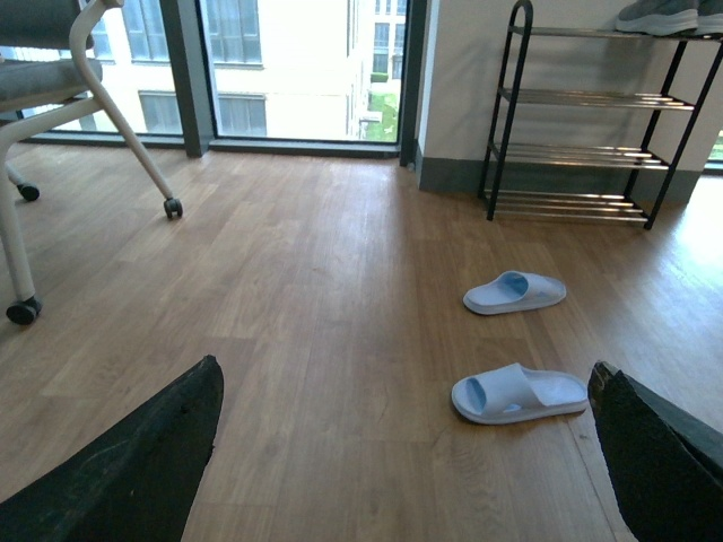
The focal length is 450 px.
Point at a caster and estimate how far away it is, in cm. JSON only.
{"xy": [172, 206], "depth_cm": 132.1}
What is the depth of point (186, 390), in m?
0.09
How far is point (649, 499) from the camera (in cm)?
8.1
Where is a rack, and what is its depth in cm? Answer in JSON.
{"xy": [618, 208], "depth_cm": 143.1}
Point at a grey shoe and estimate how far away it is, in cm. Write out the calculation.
Location: (659, 17)
Edge pixels: (617, 18), (697, 18)
Apparent span = 697 - 617 = 80 px
Actual span ≈ 19.2 cm
Depth = focal length × actual span / apparent span = 450 × 19.2 / 80 = 108.0 cm
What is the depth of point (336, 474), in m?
0.63
